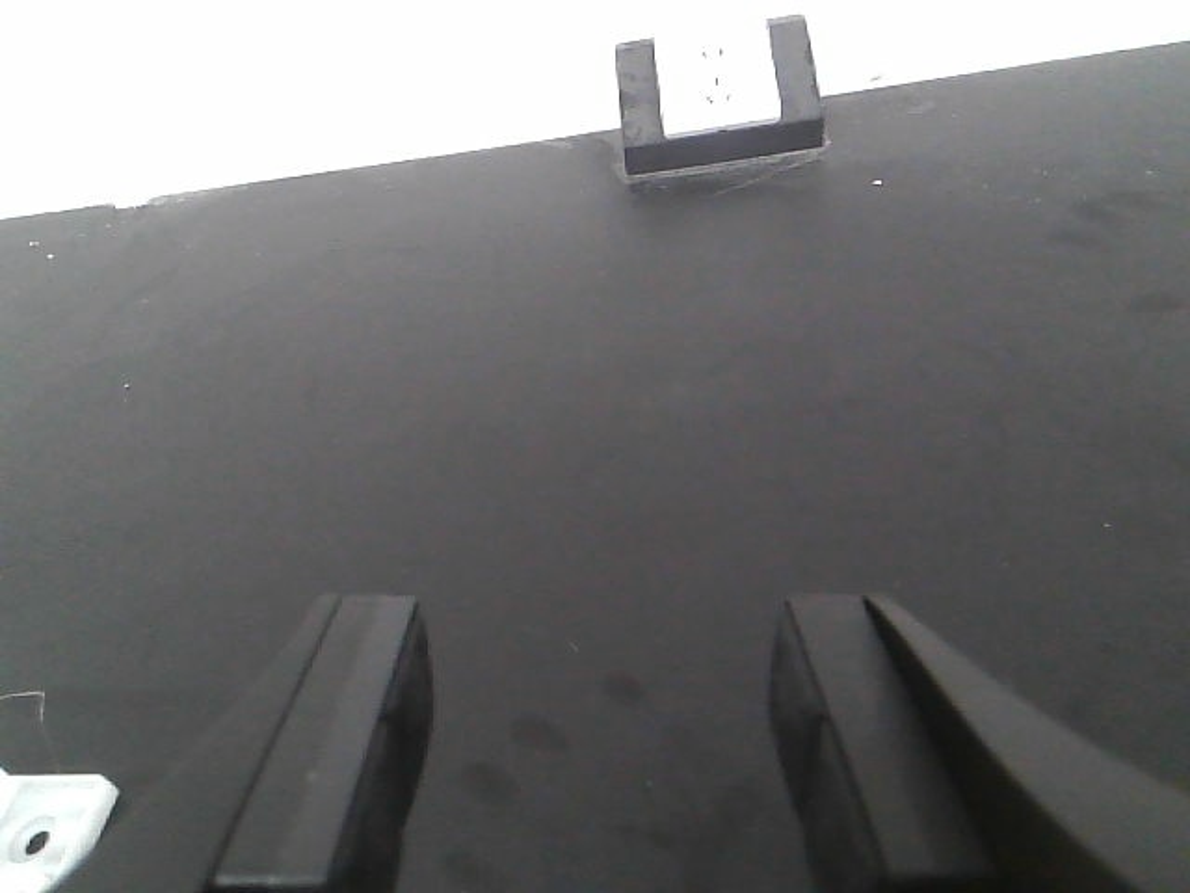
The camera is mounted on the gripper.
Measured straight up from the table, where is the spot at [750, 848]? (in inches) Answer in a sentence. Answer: It's 0 inches up.
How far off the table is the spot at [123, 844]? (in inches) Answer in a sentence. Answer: Its height is 10 inches.
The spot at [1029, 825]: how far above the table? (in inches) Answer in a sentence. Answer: It's 9 inches up.
